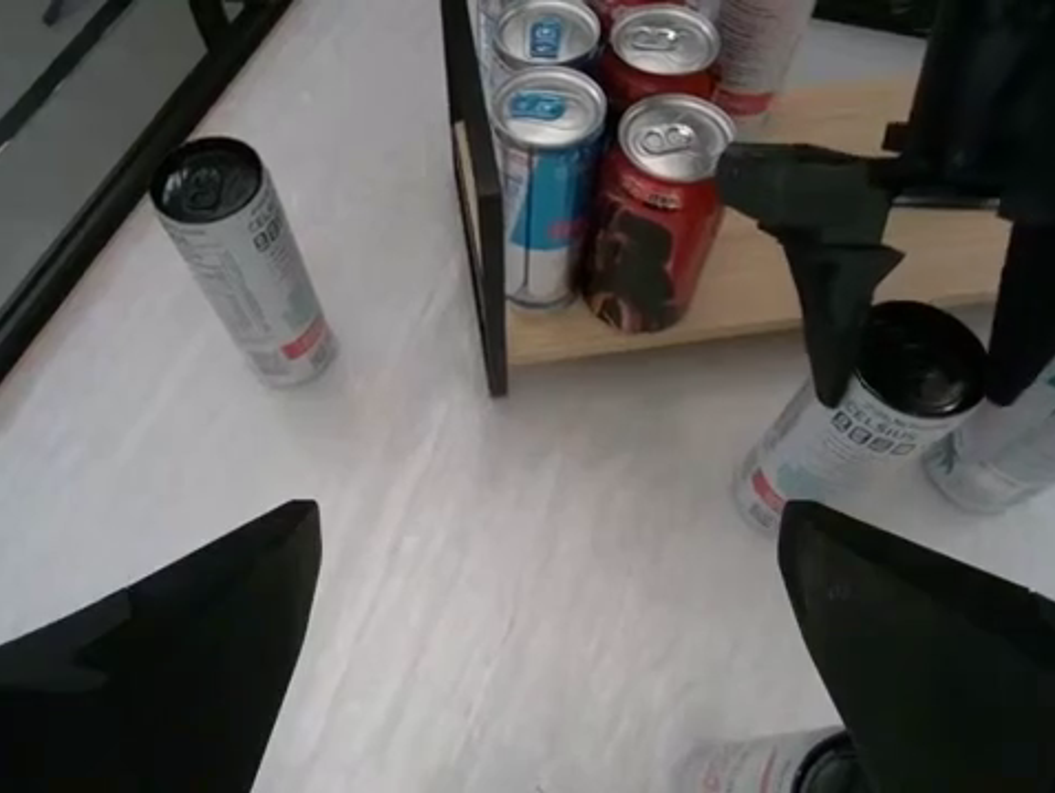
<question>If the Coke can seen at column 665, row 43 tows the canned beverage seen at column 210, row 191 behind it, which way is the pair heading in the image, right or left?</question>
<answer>right</answer>
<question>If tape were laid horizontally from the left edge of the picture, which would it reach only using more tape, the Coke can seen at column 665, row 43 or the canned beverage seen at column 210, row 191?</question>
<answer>the Coke can</answer>
